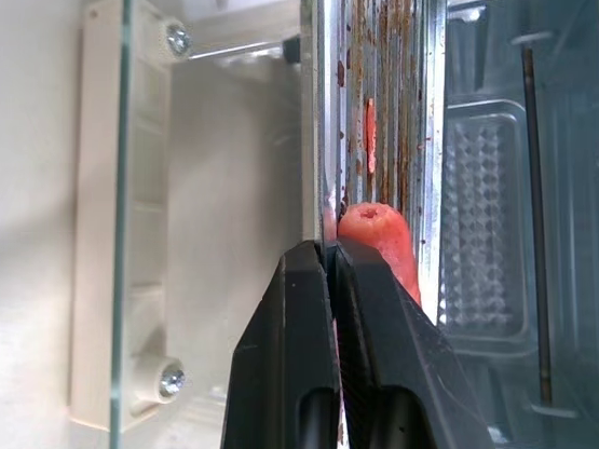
* **depth at the spot at pixel column 359, row 124:** 12.3 centimeters
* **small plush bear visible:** Nope
* **z offset the spot at pixel column 5, row 321 from the spot at pixel column 327, row 217:** 2.6 centimeters
